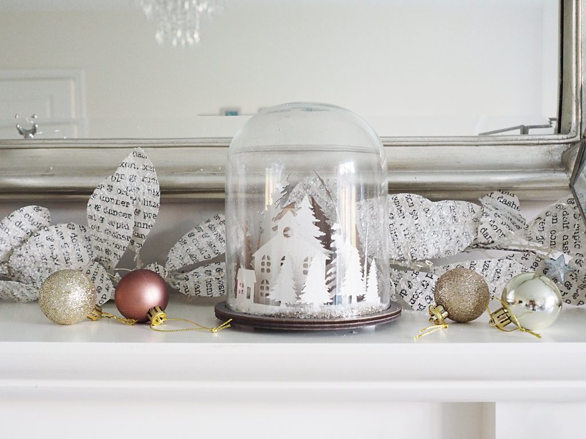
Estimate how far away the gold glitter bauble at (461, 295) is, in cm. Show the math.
Edges: (433, 295), (490, 295)
Real span ≈ 5.2 cm
Span in pixels = 490 − 433 = 57 px
Focal length ≈ 540 px
Distance from the camera = focal length × real span / span in pixels = 540 × 5.2 / 57 = 49.3 cm
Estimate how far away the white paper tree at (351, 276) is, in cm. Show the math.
Edges: (354, 246), (351, 303)
Real span ≈ 5.1 cm
Span in pixels = √((354 − 351)² + (303 − 246)²) = 57 px
Distance from the camera = focal length × real span / span in pixels = 540 × 5.1 / 57 = 48.3 cm
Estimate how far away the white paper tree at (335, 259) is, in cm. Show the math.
Edges: (335, 223), (333, 304)
Real span ≈ 7.3 cm
Span in pixels = √((335 − 333)² + (304 − 223)²) = 81 px
Distance from the camera = focal length × real span / span in pixels = 540 × 7.3 / 81 = 48.7 cm
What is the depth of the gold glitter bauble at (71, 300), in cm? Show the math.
Edges: (38, 297), (96, 297)
Real span ≈ 5.4 cm
Span in pixels = 96 − 38 = 58 px
Distance from the camera = focal length × real span / span in pixels = 540 × 5.4 / 58 = 50.3 cm
